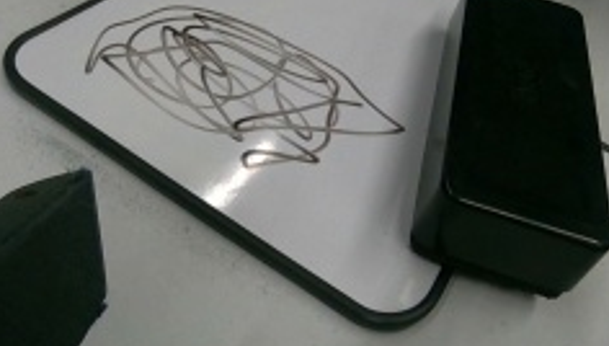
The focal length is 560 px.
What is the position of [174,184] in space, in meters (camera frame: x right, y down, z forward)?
(-0.038, 0.003, 0.167)

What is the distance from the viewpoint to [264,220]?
0.165 m

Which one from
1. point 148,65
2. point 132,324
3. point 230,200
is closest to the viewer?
point 132,324

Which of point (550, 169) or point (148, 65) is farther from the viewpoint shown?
point (148, 65)

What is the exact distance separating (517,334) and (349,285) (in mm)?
51

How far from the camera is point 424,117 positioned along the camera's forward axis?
0.676 feet

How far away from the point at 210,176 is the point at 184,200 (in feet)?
0.036

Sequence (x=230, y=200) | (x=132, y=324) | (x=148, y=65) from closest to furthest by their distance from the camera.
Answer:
(x=132, y=324) → (x=230, y=200) → (x=148, y=65)

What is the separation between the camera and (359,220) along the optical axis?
0.561 ft

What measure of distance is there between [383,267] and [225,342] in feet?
0.160

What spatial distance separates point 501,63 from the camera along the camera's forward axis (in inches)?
7.34

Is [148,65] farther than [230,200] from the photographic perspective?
Yes

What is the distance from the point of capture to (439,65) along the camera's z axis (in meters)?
0.228

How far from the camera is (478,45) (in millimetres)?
191

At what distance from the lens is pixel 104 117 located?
0.583ft

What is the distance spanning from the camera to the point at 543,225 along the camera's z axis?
14.3 centimetres

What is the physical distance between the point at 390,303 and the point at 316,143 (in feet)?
0.196

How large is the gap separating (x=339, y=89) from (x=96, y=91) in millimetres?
84

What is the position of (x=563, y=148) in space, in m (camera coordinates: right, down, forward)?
(0.078, -0.007, 0.165)

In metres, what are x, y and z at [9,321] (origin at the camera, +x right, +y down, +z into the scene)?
(-0.035, 0.017, 0.068)

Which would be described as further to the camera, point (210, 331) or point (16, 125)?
point (16, 125)

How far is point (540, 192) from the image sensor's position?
0.493 feet

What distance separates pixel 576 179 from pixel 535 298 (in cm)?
3.9
